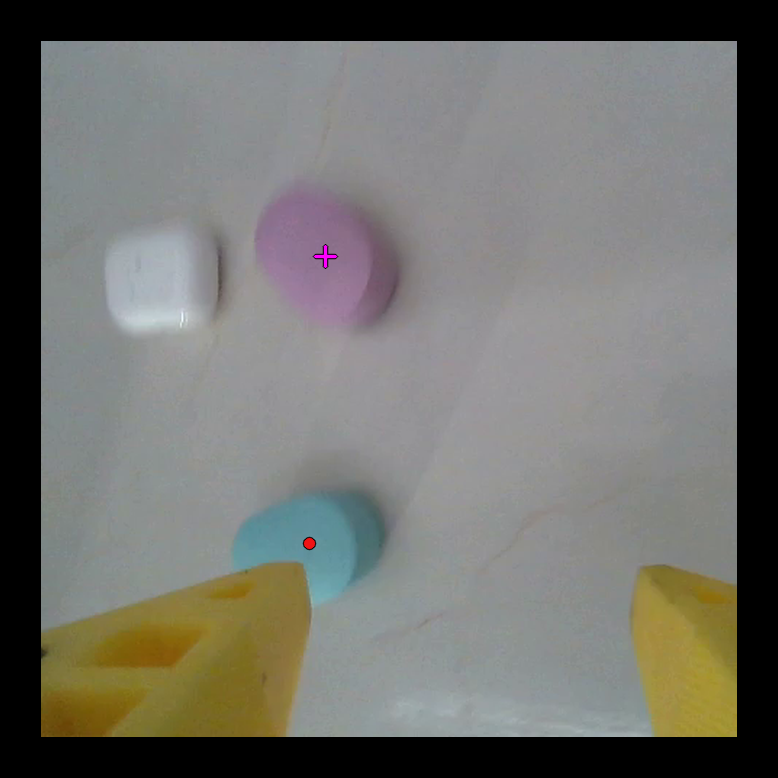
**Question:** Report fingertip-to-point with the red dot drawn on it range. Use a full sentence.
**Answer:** The point with the red dot drawn on it is 13.5 cm away.

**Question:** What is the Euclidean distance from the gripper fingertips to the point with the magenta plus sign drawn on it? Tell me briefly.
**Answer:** 14.9 cm, roughly.

